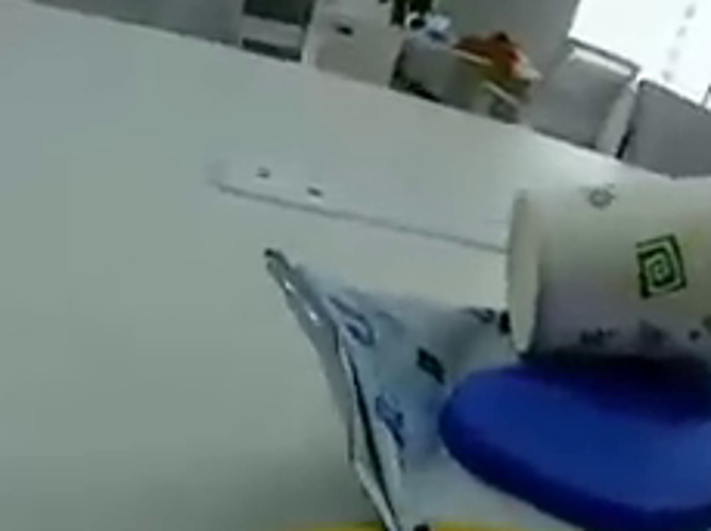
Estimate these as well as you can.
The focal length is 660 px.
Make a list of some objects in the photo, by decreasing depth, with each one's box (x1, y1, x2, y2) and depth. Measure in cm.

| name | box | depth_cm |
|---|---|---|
| white chair | [304, 9, 407, 87] | 300.3 |
| white chair | [525, 40, 640, 155] | 259.5 |

